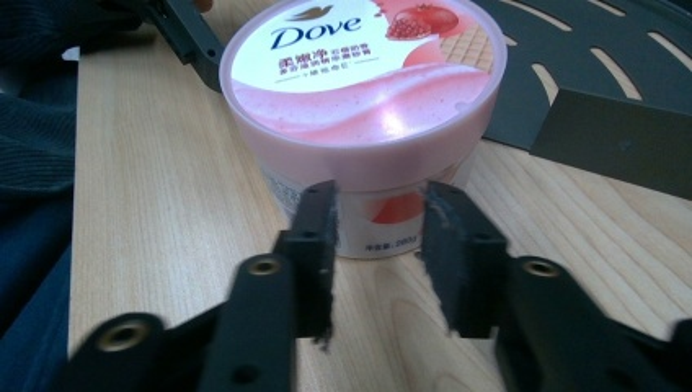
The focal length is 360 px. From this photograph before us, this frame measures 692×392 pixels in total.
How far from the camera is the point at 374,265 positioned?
5.79 inches

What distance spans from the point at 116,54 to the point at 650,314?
1.142 feet

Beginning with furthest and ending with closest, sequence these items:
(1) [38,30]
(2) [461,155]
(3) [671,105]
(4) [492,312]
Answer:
(1) [38,30] → (3) [671,105] → (2) [461,155] → (4) [492,312]

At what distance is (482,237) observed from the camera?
7.4 centimetres

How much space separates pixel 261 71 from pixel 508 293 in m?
0.104

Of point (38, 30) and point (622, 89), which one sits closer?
point (622, 89)

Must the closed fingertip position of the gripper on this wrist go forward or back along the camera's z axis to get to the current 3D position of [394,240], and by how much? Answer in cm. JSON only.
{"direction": "forward", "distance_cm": 2.7}

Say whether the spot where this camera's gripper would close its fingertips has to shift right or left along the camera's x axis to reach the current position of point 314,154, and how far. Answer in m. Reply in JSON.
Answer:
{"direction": "left", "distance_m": 0.018}

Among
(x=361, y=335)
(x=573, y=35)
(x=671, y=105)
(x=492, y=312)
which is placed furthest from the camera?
(x=573, y=35)

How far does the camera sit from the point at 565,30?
231 mm

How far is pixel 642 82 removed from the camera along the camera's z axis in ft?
0.633

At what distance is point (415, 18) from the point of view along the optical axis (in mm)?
131

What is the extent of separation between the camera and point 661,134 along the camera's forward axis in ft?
0.457

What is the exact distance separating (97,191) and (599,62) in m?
0.291

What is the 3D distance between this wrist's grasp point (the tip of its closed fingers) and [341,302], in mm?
46

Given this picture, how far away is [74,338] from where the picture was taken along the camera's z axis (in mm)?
140

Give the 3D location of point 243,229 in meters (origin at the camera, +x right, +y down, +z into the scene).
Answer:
(-0.047, 0.016, 0.163)

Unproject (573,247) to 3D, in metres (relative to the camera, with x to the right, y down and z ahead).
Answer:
(0.093, 0.021, 0.143)

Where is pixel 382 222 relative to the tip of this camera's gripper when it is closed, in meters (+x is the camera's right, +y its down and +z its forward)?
(0.003, 0.002, 0.002)

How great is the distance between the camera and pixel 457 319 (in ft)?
0.256

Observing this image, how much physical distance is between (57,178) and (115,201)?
7.6 centimetres

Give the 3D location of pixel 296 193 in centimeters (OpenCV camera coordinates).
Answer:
(-1.5, -0.1, 10.6)

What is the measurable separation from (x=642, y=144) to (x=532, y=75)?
0.254ft

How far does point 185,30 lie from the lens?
0.597 feet

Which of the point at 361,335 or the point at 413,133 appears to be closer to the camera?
the point at 413,133

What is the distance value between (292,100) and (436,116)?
0.045 meters

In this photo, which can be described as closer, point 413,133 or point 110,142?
point 413,133
